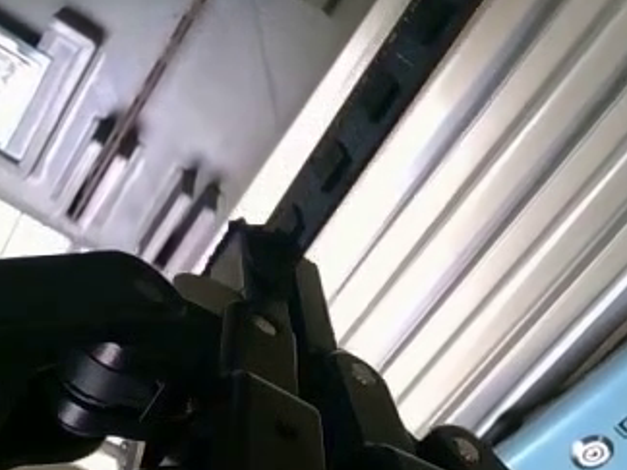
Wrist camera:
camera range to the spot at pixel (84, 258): 0.108 m
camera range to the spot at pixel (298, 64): 0.280 m
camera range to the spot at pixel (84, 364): 0.099 m
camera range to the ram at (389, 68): 0.151 m
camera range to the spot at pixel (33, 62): 0.260 m
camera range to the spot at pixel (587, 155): 0.307 m
